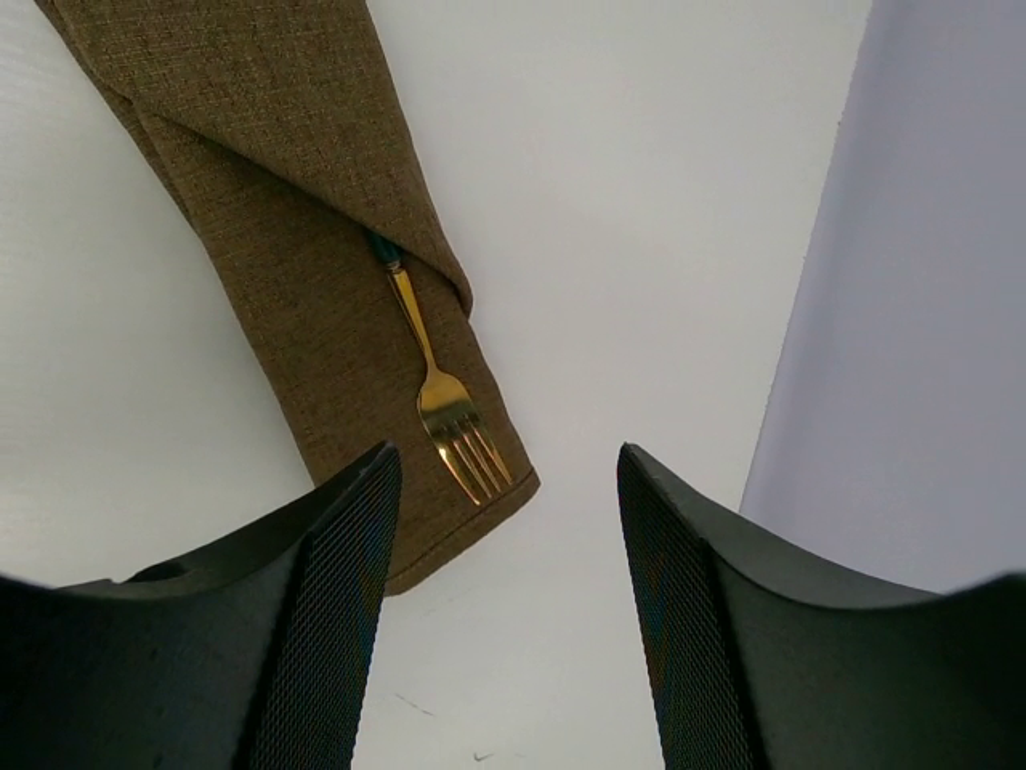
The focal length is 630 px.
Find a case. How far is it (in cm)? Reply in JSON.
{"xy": [289, 209], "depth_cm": 21.1}
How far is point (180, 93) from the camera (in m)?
0.175
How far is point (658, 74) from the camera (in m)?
0.324
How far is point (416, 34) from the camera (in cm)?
24.3
